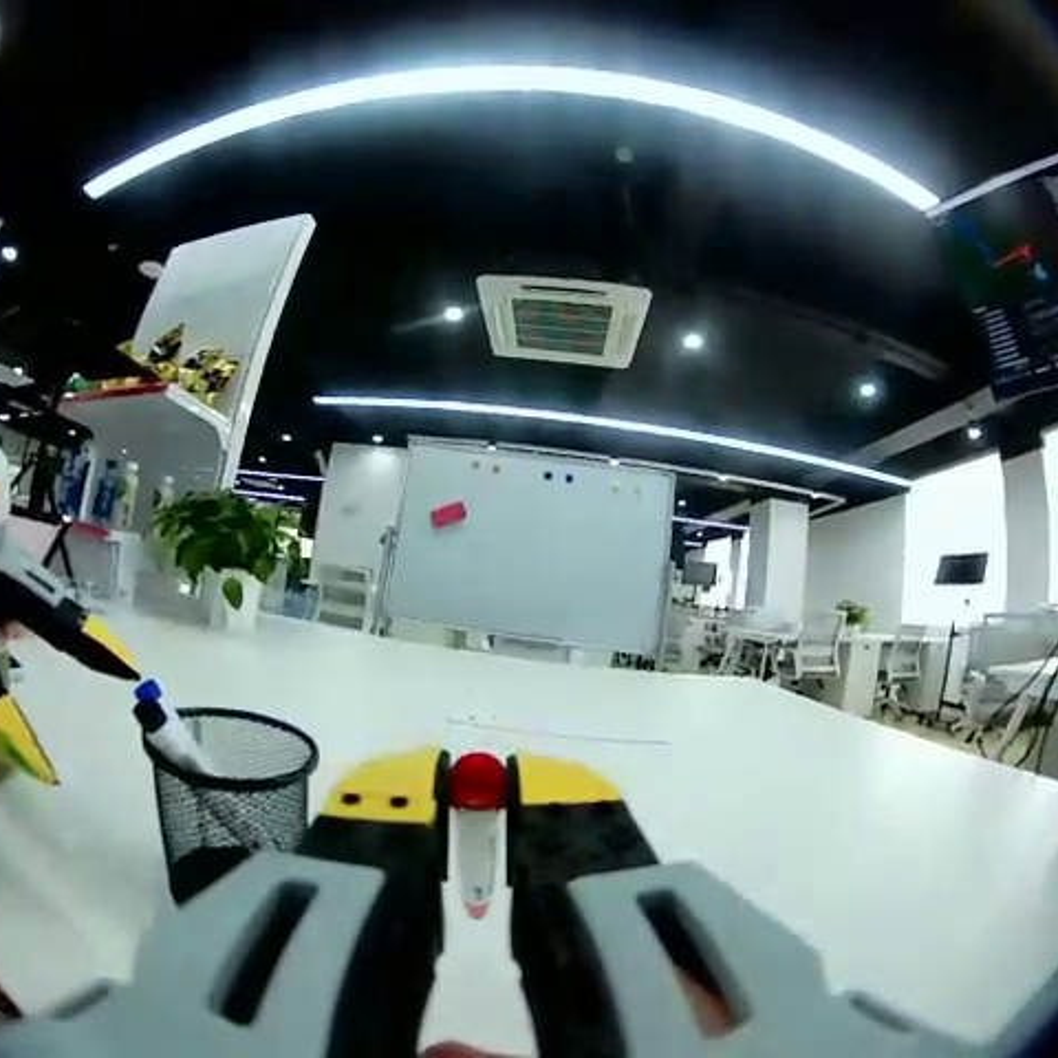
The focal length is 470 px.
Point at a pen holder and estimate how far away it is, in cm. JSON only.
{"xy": [232, 814], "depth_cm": 14.2}
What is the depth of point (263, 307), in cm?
123.7
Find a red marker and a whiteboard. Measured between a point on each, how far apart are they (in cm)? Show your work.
Red marker: at (477, 776), depth ~ 10.0 cm
Whiteboard: at (556, 552), depth ~ 144.3 cm
Offset across the image ~ 22.3 cm
Depth offset = 144.3 - 10.0 = 134.3 cm
Distance = sqrt(offset across the image**2 + depth offset**2) = sqrt(22.3**2 + 134.3**2) = 136.1 cm
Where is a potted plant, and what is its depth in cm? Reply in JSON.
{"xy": [228, 541], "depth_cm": 86.6}
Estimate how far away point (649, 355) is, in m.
3.453
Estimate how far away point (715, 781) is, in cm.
39.9
